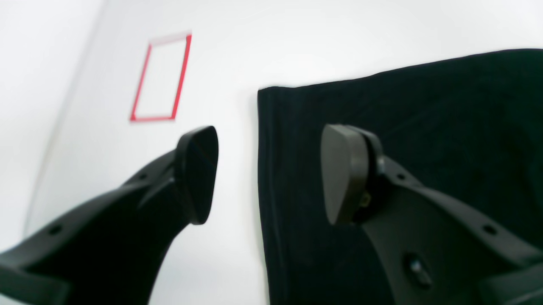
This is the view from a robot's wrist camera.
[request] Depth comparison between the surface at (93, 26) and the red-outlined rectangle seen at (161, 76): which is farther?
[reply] The surface at (93, 26).
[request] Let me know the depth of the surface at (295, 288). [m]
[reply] Around 0.218m.
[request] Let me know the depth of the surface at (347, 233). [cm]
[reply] Around 22.1cm.
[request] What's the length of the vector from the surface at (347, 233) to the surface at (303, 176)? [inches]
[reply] Around 2.8in.
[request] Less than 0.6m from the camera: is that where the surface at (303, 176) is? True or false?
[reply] True.
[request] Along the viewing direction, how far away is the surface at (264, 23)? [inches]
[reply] Around 13.6in.
